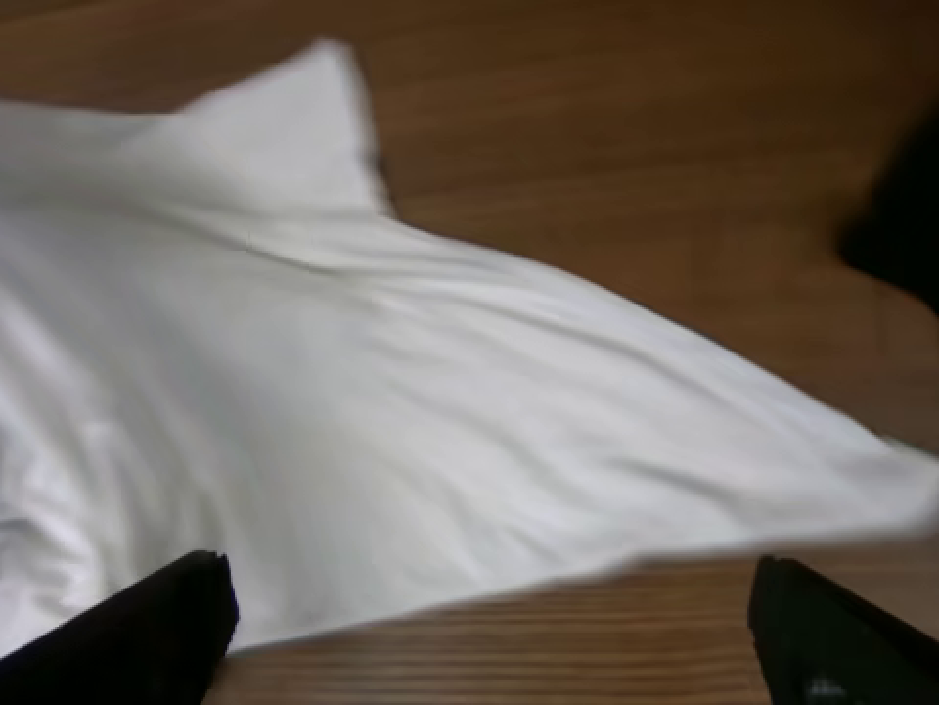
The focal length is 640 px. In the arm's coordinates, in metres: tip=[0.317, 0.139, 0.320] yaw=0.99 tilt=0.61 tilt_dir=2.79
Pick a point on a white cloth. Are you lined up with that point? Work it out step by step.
White cloth: at (282, 382)
Spot straight below the gripper: (574, 486)
Gap right in the picture ≈ -0.212 m
Gap up in the picture ≈ 0.071 m
Picture right, in the arm's axes = (cos(yaw), sin(yaw)) = (cos(0.99), sin(0.99)) = (0.549, 0.836)
Picture up, in the arm's axes = (-sin(yaw), cos(yaw)) = (-0.836, 0.549)
Move = gap right × picture right + gap up × picture up = -0.212 × (0.549, 0.836) + 0.071 × (-0.836, 0.549) = (-0.176, -0.138) m
New position = tip + move = (0.317, 0.139) + (-0.176, -0.138) = (0.141, 0.001) m
Distance to move = √((-0.176)² + (-0.138)²) = 0.224 m
Lined up (within 0.02 m)? 0.224 ≥ 0.02, so no
